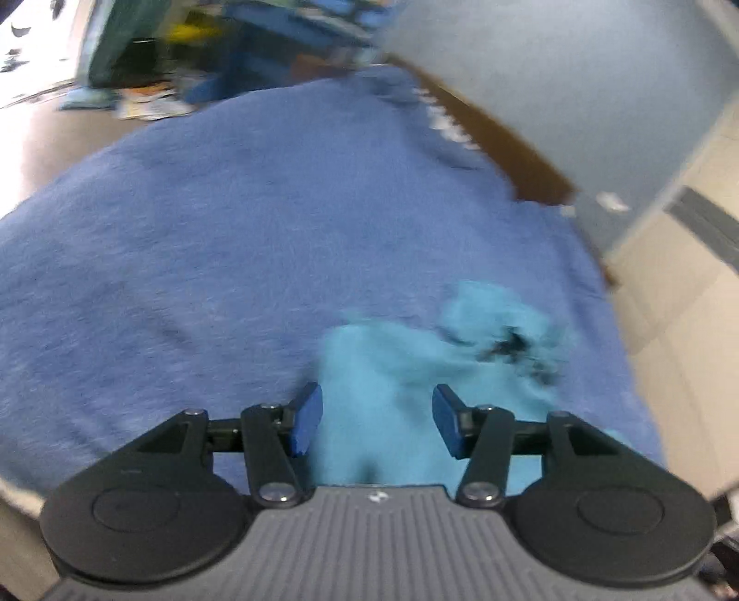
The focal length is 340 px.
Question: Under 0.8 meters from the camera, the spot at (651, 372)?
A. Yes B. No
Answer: B

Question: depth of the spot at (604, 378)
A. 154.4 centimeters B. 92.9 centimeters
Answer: B

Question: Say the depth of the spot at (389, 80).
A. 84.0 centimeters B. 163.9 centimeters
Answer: B

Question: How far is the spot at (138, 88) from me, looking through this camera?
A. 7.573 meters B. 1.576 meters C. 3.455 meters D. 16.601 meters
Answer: B

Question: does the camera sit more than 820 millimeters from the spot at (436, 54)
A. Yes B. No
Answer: A

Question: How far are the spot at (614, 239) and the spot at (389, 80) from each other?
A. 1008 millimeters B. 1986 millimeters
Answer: B

